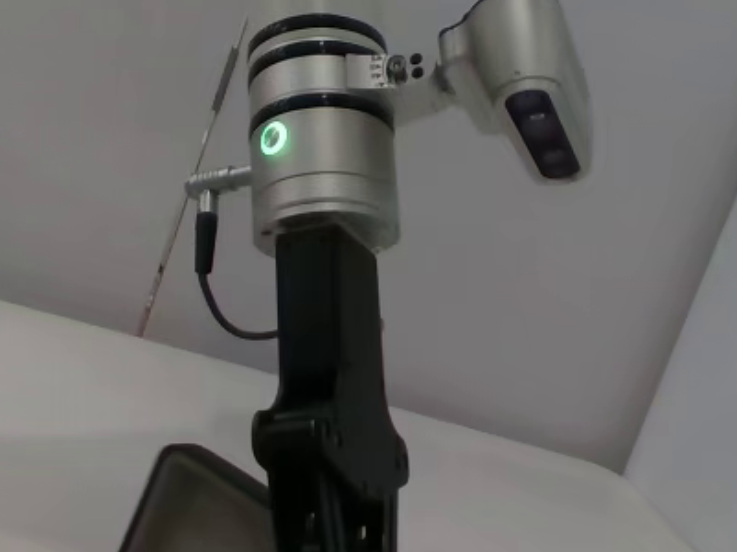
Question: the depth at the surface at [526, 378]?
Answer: Approx. 80.5 centimetres

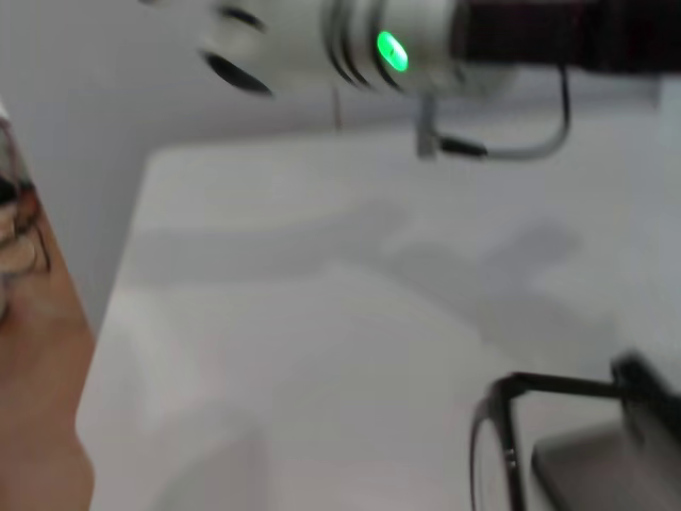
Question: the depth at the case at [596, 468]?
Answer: Approx. 37.4 centimetres

